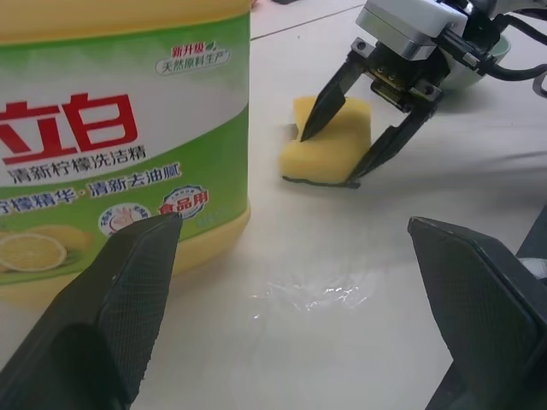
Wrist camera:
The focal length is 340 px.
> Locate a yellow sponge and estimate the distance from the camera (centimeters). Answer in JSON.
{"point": [329, 143], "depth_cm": 28.3}
